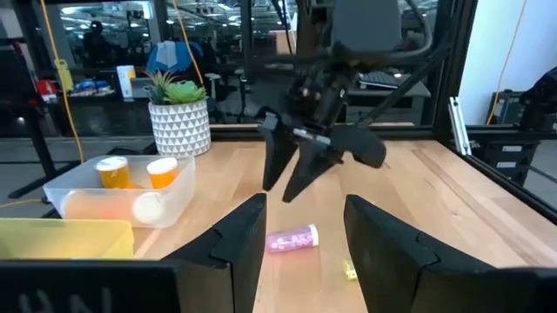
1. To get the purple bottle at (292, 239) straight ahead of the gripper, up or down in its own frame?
Down.
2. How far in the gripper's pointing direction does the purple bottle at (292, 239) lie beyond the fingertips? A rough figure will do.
20 centimeters forward.
